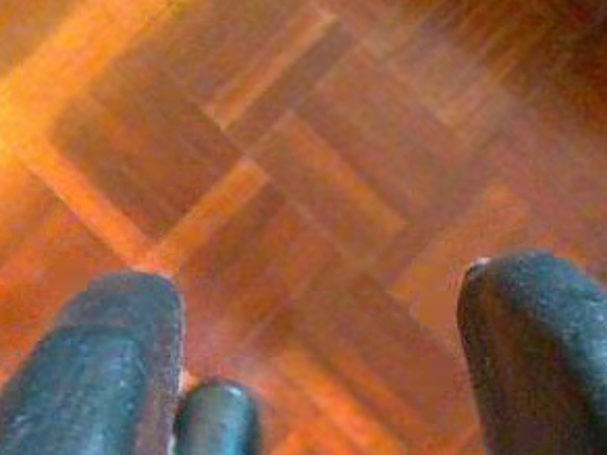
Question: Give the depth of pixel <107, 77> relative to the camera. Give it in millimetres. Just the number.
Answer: 658

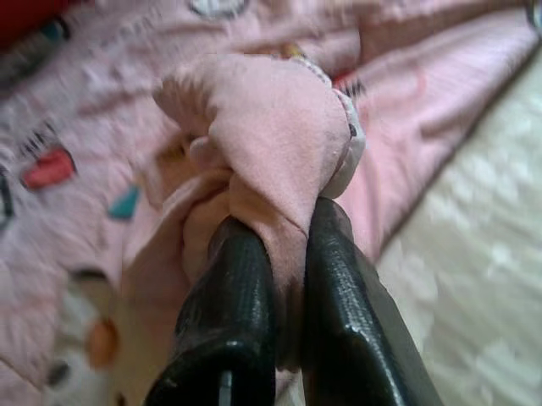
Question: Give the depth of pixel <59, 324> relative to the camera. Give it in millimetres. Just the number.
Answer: 250

